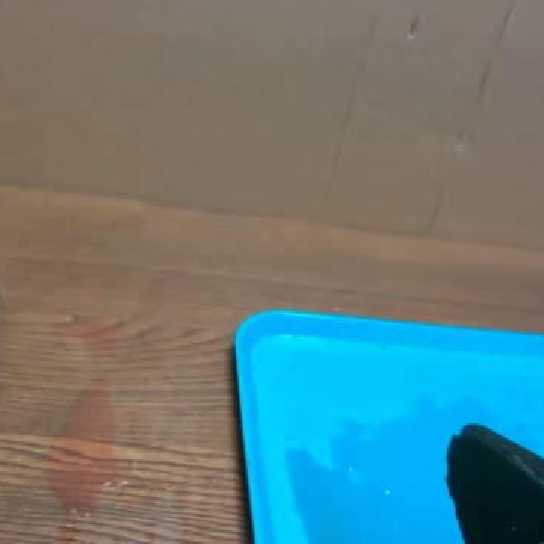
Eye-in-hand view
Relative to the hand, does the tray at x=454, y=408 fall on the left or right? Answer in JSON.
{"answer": "right"}
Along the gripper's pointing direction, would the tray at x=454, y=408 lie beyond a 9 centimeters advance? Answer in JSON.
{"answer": true}
